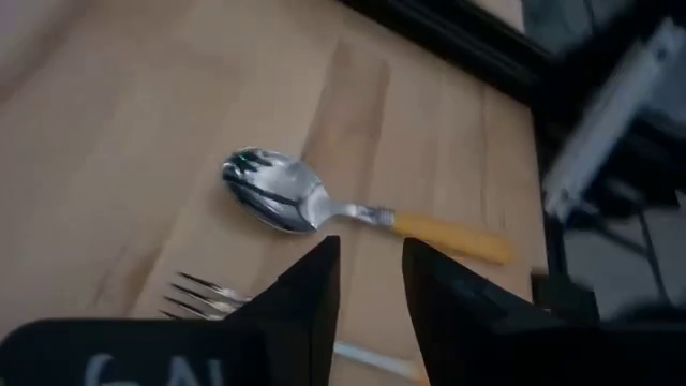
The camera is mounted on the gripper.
Prompt: Farther one, the spot at pixel <413, 343> or the fork seen at <198, 295>?
Response: The spot at pixel <413, 343>, I'd say.

Prompt: the spoon seen at <289, 198> further than 30 cm from cam
Response: no

Prompt: Please tell me the depth of the spot at pixel <279, 145> as seen from the camera. (Unit: cm)
Response: 20.4 cm.

Prompt: The spot at pixel <239, 45> — depth in cm?
Response: Estimated at 22.1 cm.

